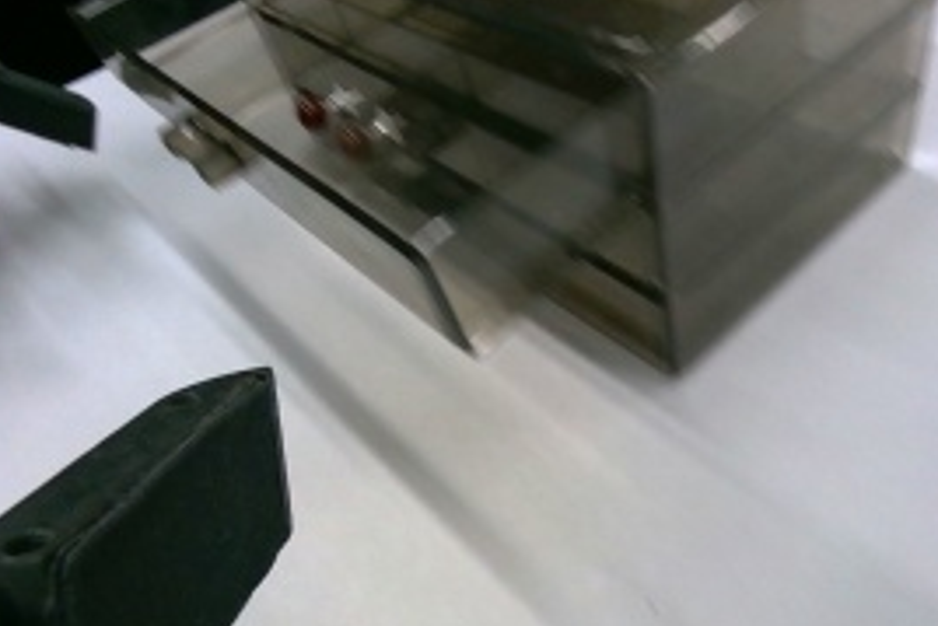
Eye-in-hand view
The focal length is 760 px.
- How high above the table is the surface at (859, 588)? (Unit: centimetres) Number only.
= 0.0
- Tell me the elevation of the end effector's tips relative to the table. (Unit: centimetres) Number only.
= 10.1
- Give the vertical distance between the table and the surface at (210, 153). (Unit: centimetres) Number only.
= 8.7
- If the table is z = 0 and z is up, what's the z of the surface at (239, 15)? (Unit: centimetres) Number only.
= 7.2
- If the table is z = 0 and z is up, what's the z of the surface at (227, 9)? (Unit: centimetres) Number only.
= 7.6
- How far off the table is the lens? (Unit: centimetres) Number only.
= 18.9
